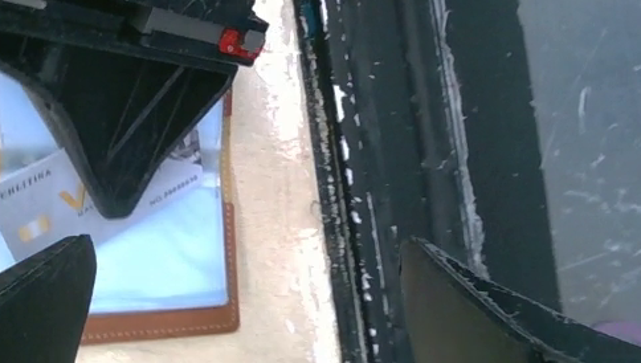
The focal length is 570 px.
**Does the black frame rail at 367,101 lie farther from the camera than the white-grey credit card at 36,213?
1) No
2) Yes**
2

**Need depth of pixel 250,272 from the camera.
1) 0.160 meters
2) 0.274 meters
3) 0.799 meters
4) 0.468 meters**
2

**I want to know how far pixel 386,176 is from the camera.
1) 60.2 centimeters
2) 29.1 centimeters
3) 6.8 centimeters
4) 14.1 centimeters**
2

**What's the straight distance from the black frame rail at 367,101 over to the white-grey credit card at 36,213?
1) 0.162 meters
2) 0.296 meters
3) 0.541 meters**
1

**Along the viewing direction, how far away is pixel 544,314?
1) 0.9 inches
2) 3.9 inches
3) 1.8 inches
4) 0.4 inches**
2

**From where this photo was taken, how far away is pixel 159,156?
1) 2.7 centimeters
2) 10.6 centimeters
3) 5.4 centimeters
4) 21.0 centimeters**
4

